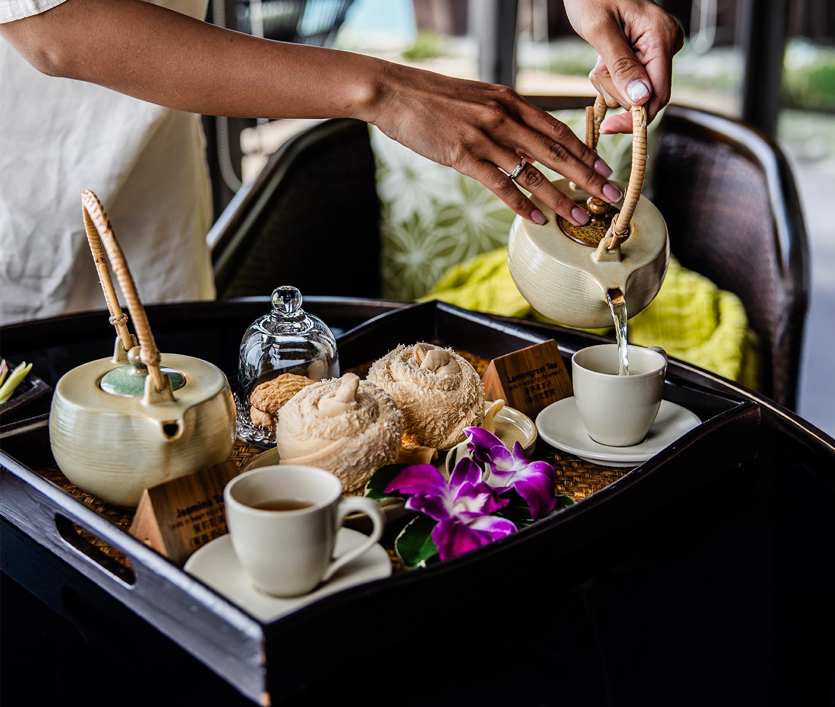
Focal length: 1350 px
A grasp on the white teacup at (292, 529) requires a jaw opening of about 7 cm.
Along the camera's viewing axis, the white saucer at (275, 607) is 75 cm out.
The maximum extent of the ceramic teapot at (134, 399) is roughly 19 cm.
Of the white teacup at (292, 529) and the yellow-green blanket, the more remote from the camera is the yellow-green blanket.
